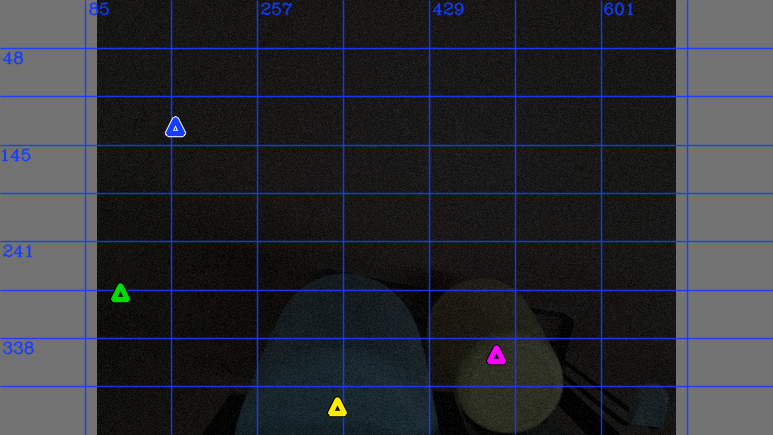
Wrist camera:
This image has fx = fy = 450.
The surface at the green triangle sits 14 inches from the camera.
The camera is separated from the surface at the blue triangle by 14 inches.
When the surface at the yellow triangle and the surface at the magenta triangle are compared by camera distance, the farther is the surface at the magenta triangle.
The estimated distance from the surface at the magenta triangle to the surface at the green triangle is 12 inches.
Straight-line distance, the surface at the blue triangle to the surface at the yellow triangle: 12 inches.
